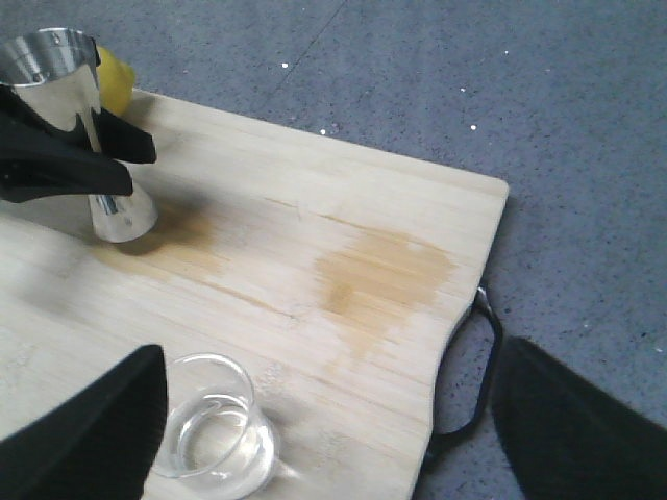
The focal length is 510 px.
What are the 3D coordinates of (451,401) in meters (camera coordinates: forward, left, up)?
(0.272, -0.061, -0.087)

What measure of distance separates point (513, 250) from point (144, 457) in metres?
0.278

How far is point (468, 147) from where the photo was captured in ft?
1.289

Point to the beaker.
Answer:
[214, 432]

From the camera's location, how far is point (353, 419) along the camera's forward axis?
0.253 m

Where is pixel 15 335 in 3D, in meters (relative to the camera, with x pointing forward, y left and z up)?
(0.302, 0.189, -0.057)

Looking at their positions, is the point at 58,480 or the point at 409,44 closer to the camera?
the point at 58,480

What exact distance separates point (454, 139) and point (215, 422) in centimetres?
27.0

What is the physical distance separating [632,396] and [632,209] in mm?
134

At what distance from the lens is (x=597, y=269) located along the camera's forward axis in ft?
1.042

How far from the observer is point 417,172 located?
13.96 inches

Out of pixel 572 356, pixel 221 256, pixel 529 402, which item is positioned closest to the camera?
pixel 529 402

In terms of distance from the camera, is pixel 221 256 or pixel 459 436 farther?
pixel 221 256

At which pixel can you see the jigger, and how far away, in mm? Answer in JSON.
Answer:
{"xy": [116, 208], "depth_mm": 303}

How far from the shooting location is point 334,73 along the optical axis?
0.465 metres

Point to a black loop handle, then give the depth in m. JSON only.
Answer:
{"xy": [475, 385], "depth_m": 0.277}

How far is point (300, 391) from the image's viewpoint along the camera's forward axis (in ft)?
0.866

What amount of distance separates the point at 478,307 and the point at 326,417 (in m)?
0.108

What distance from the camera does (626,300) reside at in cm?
30.3

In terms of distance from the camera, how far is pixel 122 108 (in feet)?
1.299
